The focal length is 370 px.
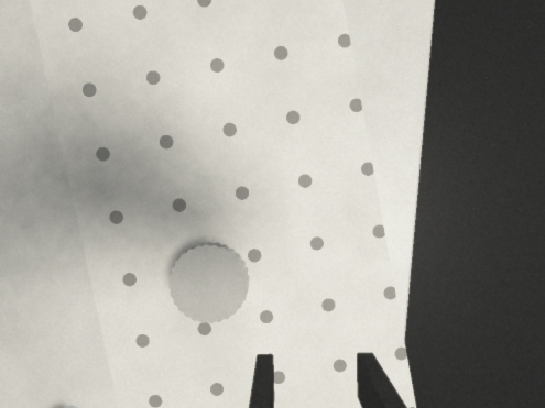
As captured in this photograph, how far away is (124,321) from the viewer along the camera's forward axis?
11.64 inches

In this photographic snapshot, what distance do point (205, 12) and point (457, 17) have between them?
109.2cm

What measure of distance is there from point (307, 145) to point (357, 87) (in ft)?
0.19

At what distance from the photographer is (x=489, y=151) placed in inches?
44.08

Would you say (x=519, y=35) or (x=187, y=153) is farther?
(x=519, y=35)

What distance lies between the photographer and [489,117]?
1116 mm

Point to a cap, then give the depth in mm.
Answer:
(209,283), 280 mm

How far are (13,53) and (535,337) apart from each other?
56.06 inches

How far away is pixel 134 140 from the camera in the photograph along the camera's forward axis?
0.952 feet

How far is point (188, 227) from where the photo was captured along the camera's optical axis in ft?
0.96

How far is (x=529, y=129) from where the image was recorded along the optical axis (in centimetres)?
111.8

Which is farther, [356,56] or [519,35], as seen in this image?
[519,35]

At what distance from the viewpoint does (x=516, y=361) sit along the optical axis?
1.15 metres

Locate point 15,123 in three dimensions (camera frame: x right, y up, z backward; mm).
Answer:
(-198, 62, -290)

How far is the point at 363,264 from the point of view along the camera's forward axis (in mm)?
295

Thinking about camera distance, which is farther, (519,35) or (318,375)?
(519,35)

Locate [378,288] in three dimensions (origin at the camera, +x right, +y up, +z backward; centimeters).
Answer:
(8.4, -6.7, -29.6)

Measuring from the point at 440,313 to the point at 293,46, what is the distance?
1.09 m
